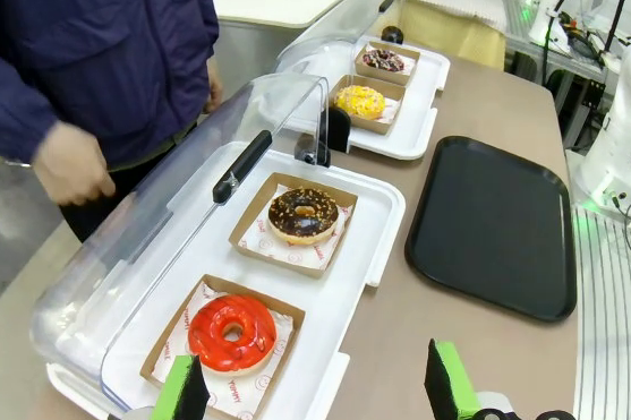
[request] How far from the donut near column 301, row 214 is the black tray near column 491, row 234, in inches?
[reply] Around 11.3in.
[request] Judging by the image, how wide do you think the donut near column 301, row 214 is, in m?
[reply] Around 0.091m.
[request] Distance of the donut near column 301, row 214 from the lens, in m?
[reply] Around 0.531m.
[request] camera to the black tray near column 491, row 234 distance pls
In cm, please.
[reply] Around 56.0cm.
